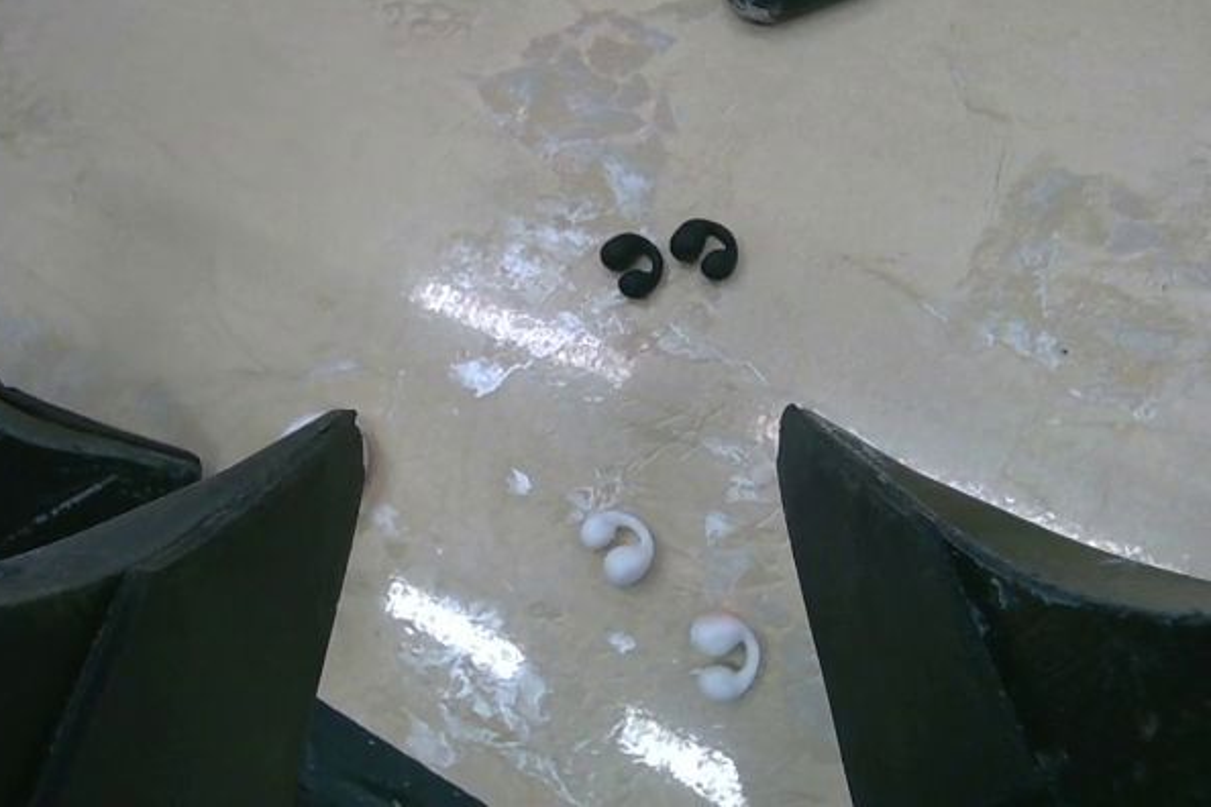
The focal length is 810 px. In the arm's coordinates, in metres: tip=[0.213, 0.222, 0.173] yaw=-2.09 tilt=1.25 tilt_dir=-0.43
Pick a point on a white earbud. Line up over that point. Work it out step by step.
White earbud: pixel (628, 561)
Going straight down, the gripper lands at: (687, 528)
Error right in the picture ≈ -0.019 m
Error up in the picture ≈ -0.012 m
Picture right, in the arm's axes = (cos(yaw), sin(yaw)) = (cos(-2.09), sin(-2.09)) = (-0.496, -0.868)
Picture up, in the arm's axes = (-sin(yaw), cos(yaw)) = (0.868, -0.496)
Move = error right * picture right + error up * picture up = -0.019 * (-0.496, -0.868) + (-0.012) * (0.868, -0.496) = (-0.001, 0.022) m
New position = tip + move = (0.213, 0.222) + (-0.001, 0.022) = (0.212, 0.244) m
Distance to move = sqrt((-0.001)^2 + 0.022^2) = 0.022 m
Lined up to begin with (within 0.02 m)? 0.022 >= 0.02, so no
